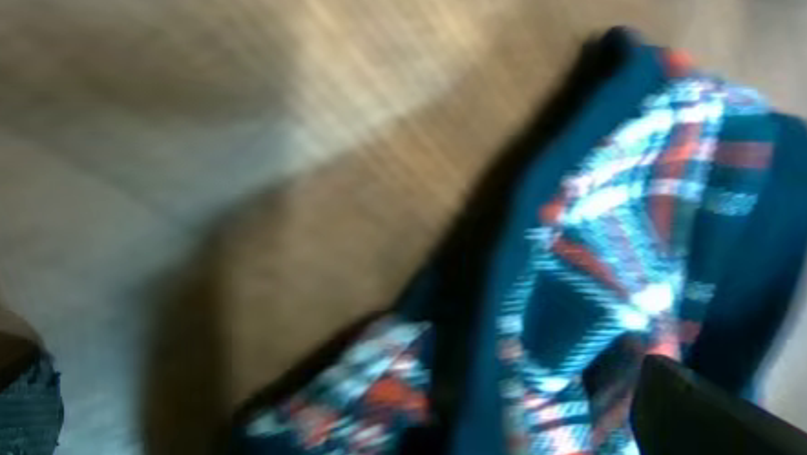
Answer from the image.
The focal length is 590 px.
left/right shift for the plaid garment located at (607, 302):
5.9 cm to the right.
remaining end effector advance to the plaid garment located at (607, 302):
3.7 cm.
